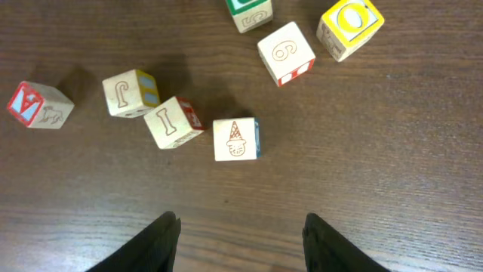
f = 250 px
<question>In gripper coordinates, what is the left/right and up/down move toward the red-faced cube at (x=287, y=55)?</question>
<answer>3.2cm right / 5.1cm up</answer>
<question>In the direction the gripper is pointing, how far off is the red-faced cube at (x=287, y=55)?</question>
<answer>10.2cm</answer>
